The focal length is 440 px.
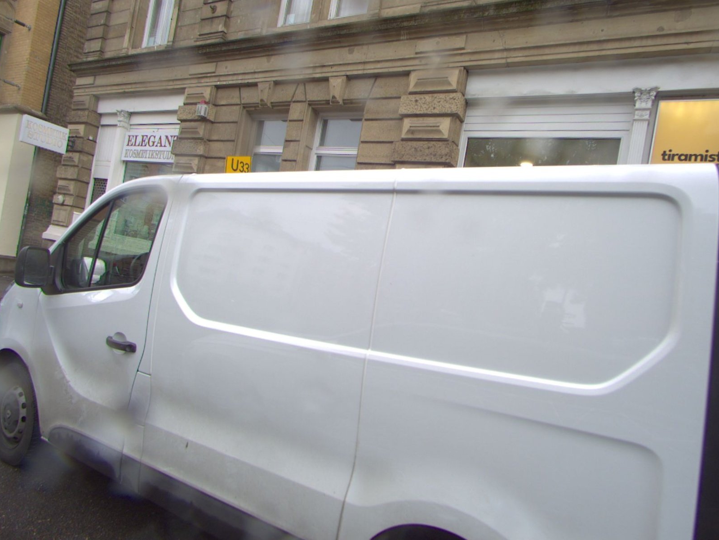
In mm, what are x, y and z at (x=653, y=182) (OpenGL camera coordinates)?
(740, 212, -1080)

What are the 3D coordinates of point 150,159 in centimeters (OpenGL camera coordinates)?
(-468, 236, -1032)

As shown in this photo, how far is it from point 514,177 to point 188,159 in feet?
30.0

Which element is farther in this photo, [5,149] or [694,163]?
[5,149]

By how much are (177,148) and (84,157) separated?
3.67m

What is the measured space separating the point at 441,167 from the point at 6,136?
16648mm

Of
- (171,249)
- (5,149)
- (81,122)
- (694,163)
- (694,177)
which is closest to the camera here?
(694,177)

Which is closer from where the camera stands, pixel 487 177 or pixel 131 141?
pixel 487 177

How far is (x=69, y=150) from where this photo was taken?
11619 mm

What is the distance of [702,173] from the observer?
1.08 m

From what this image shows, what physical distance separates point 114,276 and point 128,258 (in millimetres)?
288

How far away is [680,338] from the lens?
116 cm

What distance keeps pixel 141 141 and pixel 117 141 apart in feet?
2.61

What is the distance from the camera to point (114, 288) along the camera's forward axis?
2405 mm

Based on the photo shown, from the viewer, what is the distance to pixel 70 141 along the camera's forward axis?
11.5m

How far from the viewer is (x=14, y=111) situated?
1360 cm

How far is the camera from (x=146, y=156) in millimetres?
10433

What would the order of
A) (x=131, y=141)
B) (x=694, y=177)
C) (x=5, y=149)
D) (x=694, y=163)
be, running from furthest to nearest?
1. (x=5, y=149)
2. (x=131, y=141)
3. (x=694, y=163)
4. (x=694, y=177)

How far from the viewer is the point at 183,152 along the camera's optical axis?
371 inches

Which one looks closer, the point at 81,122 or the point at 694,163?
the point at 694,163

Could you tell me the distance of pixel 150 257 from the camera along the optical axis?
2297 mm

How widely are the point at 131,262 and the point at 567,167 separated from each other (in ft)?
6.80

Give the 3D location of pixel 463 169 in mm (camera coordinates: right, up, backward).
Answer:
(331, 306, -1401)
